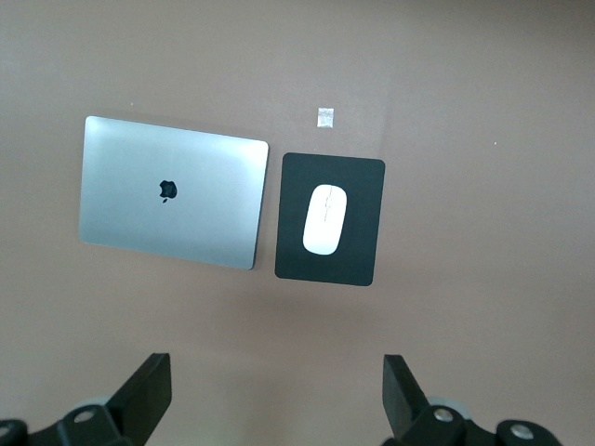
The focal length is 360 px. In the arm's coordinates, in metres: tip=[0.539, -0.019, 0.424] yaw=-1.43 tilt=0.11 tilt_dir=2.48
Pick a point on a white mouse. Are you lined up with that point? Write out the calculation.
White mouse: at (323, 227)
Where the gripper would land: (315, 221)
Offset right in the picture ≈ 0.012 m
Offset up in the picture ≈ -0.010 m
Picture right, in the arm's axes = (cos(yaw), sin(yaw)) = (cos(-1.43), sin(-1.43)) = (0.140, -0.990)
Picture up, in the arm's axes = (-sin(yaw), cos(yaw)) = (0.990, 0.140)
Move = offset right × picture right + offset up × picture up = 0.012 × (0.140, -0.990) + (-0.010) × (0.990, 0.140) = (-0.008, -0.013) m
Target = tip + move = (0.539, -0.019) + (-0.008, -0.013) = (0.531, -0.032) m
Distance to move = √((-0.008)² + (-0.013)²) = 0.015 m
Lined up (within 0.02 m)? 0.015 < 0.02, so yes
